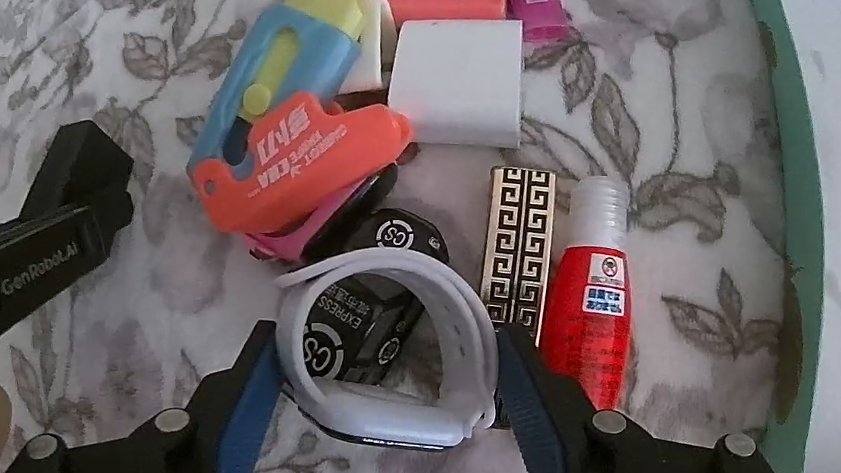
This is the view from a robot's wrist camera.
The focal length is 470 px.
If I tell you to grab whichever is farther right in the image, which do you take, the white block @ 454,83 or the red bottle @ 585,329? The red bottle.
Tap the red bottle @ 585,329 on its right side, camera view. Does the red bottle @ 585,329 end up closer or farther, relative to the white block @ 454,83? Closer.
